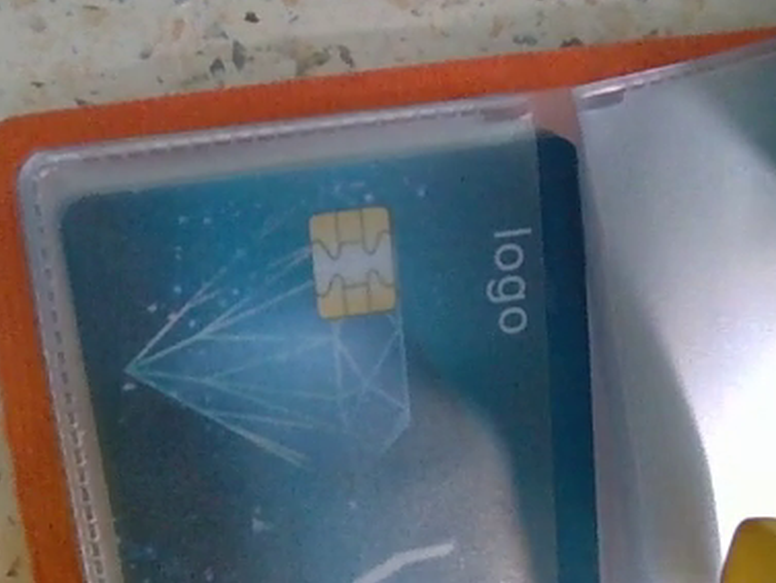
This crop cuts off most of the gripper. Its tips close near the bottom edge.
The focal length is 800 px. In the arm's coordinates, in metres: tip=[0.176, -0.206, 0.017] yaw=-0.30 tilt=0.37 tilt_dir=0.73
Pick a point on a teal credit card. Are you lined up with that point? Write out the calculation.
Teal credit card: at (334, 349)
Spot straight below the gripper: (323, 559)
Gap right in the picture ≈ 0.002 m
Gap up in the picture ≈ 0.026 m
Picture right, in the arm's axes = (cos(yaw), sin(yaw)) = (cos(-0.30), sin(-0.30)) = (0.955, -0.296)
Picture up, in the arm's axes = (-sin(yaw), cos(yaw)) = (0.296, 0.955)
Move = gap right * picture right + gap up * picture up = 0.002 * (0.955, -0.296) + 0.026 * (0.296, 0.955) = (0.010, 0.024) m
New position = tip + move = (0.176, -0.206) + (0.010, 0.024) = (0.186, -0.182) m
Length of the move = sqrt(0.010^2 + 0.024^2) = 0.026 m
Lined up (within 0.02 m)? 0.026 >= 0.02, so no
